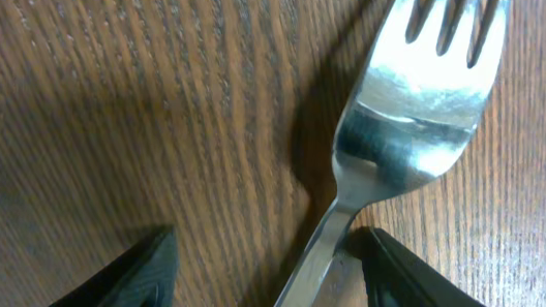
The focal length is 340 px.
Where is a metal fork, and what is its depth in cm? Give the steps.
Pixel: (410, 119)
Endpoints: (348, 101), (463, 148)
Size in pixels = sqrt((463 - 348)^2 + (148 - 101)^2) = 124 px
Real size: about 2.6 cm
Depth = focal length * real size / size in pixels = 340 * 2.6 / 124 = 7.1 cm
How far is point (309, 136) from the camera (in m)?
0.086
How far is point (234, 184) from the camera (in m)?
0.090
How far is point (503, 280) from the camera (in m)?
0.101
